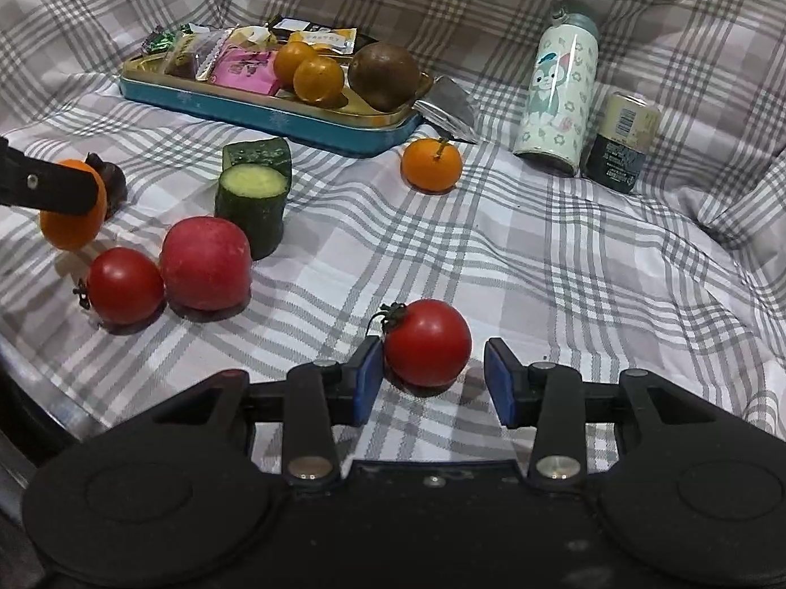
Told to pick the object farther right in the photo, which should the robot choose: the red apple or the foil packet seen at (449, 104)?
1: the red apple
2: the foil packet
2

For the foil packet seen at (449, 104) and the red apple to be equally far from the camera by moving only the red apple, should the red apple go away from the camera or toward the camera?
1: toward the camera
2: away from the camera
2

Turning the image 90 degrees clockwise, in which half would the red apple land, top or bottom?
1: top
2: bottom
1

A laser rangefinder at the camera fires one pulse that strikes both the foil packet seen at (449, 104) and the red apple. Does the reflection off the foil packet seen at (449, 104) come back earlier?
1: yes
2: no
2

